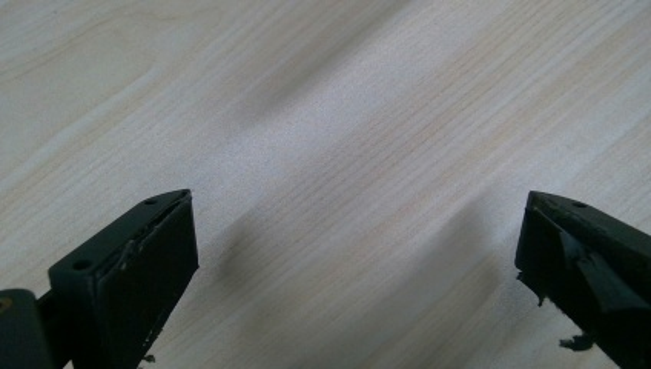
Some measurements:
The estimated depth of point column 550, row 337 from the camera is 0.103 meters.
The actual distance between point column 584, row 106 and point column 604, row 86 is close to 0.010 meters.
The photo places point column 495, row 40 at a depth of 0.120 meters.
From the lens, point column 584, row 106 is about 0.113 meters away.
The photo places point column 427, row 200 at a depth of 0.112 meters.
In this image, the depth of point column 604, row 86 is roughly 0.114 meters.
